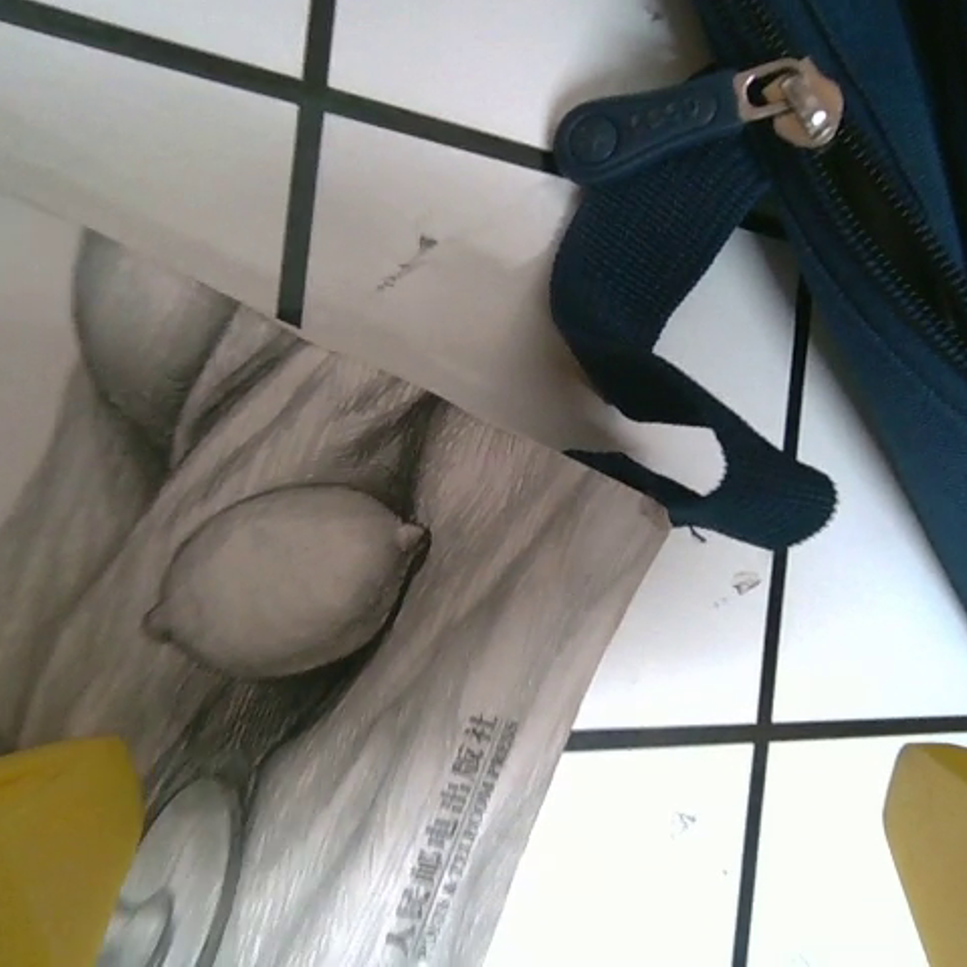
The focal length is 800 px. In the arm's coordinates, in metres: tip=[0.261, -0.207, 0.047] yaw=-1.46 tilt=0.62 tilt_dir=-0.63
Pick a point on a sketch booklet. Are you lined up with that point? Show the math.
Sketch booklet: at (263, 665)
Spot straight below the gripper: (408, 696)
Error right in the image ≈ -0.023 m
Error up in the image ≈ 0.009 m
Image right, in the arm's axes = (cos(yaw), sin(yaw)) = (cos(-1.46), sin(-1.46)) = (0.111, -0.994)
Image up, in the arm's axes = (-sin(yaw), cos(yaw)) = (0.994, 0.111)
Move = error right × image right + error up × image up = -0.023 × (0.111, -0.994) + 0.009 × (0.994, 0.111) = (0.006, 0.024) m
New position = tip + move = (0.261, -0.207) + (0.006, 0.024) = (0.267, -0.183) m
Length of the move = √(0.006² + 0.024²) = 0.025 m
Lined up (within 0.02 m)? 0.025 ≥ 0.02, so no
